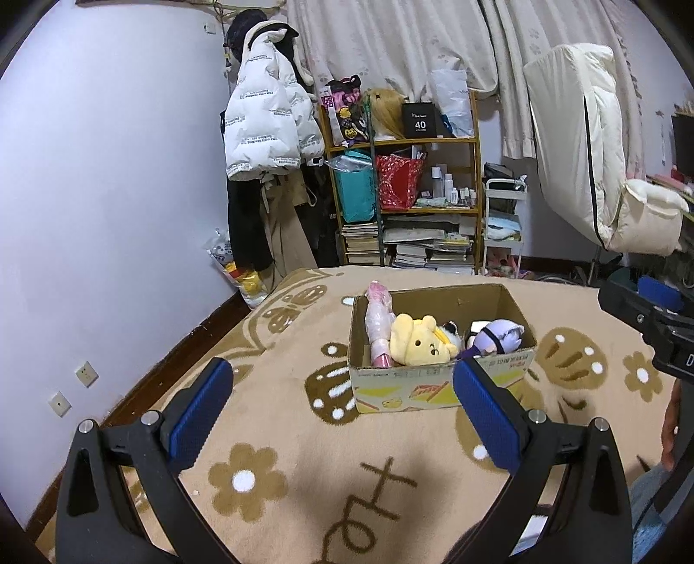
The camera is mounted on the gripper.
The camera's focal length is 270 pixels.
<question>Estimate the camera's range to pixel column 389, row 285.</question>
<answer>25.4 inches</answer>
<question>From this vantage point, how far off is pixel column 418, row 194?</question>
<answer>49.1 inches</answer>
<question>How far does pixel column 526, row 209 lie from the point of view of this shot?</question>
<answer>46.3 inches</answer>
